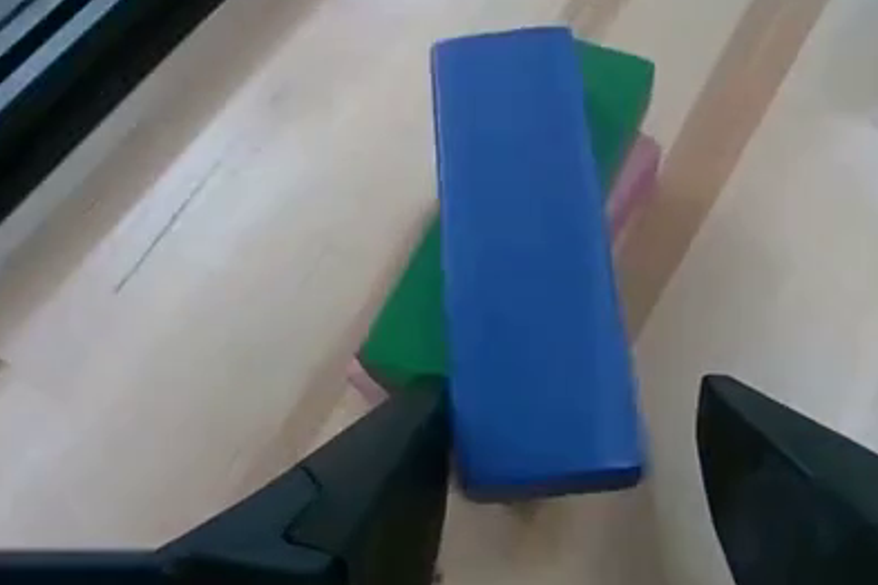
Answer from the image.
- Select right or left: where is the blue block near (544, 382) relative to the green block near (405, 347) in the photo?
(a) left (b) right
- b
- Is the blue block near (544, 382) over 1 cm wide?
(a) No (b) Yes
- b
